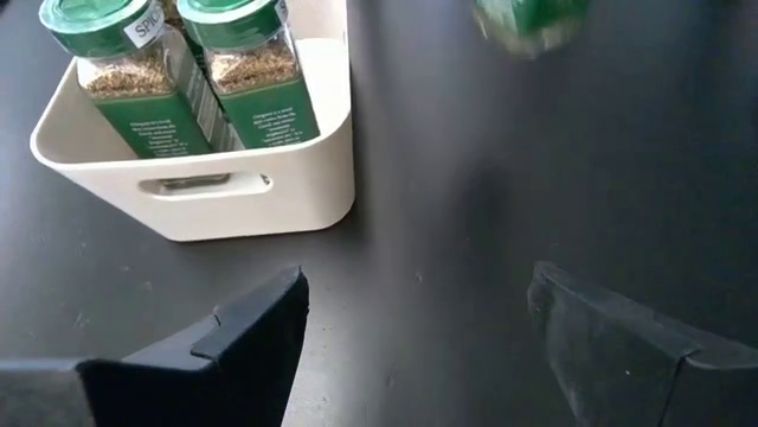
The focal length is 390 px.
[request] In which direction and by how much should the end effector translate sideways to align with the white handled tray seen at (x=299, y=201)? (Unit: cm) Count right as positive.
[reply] -5.3
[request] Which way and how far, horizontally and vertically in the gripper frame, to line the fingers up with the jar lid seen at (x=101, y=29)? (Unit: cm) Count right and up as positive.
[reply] (-12.3, 7.5)
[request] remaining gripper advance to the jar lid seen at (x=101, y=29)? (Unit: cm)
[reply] 7.1
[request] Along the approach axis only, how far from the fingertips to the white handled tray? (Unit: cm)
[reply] 8.9
